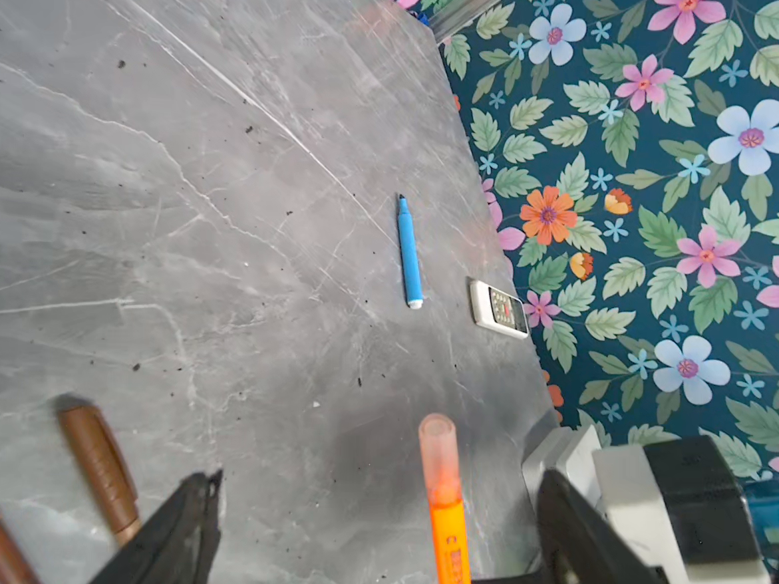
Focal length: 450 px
Measured at the fingertips, my distance to the light-blue pen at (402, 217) is 40 cm.
